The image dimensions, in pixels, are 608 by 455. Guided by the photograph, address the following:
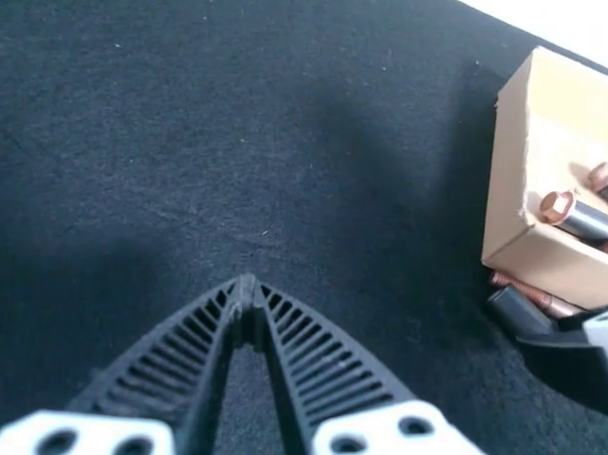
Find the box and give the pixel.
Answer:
(540, 213)

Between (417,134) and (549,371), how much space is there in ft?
0.506

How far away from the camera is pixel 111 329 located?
0.575 ft

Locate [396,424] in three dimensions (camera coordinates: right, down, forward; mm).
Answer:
(15, 32, 73)

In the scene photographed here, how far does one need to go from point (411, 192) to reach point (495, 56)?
0.522ft

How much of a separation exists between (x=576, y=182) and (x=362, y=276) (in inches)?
6.35

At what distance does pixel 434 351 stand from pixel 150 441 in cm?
15.6

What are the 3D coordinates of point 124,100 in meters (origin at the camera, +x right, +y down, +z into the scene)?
(-0.094, -0.067, 0.235)

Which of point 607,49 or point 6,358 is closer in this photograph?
point 6,358

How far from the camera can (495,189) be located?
24.4 centimetres

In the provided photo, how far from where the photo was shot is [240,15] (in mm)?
292

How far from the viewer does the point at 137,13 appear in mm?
271

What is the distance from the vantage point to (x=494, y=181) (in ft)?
0.817

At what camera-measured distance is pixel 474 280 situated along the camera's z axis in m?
0.225

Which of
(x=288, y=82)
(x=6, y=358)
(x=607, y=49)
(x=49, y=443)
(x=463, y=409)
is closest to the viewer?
(x=49, y=443)

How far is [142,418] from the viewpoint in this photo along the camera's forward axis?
76mm

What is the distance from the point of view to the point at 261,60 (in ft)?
0.901
